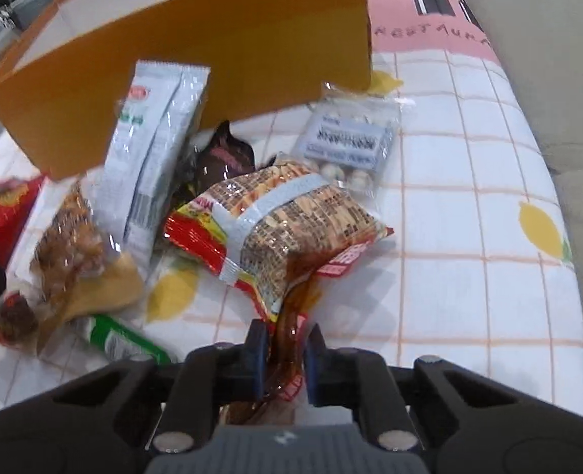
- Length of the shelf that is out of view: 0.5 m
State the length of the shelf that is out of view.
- The shelf is 0.5 m long.
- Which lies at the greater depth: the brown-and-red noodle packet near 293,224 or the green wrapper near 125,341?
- The green wrapper
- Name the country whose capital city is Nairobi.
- Nairobi is the capital of Kenya.
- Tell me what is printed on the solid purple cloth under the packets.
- The cloth is white, with grid lines and yellow spots.
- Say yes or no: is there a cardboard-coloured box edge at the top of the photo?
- Yes, there is.
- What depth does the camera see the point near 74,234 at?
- About 8.3 inches
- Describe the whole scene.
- A dark gripper reaches in from the bottom of the view toward a pile of shiny packets and wrappers on a patterned surface. Part of a tan box sits behind them.
